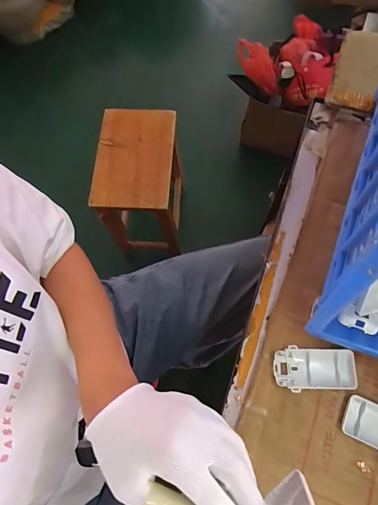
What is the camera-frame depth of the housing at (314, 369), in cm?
44.8
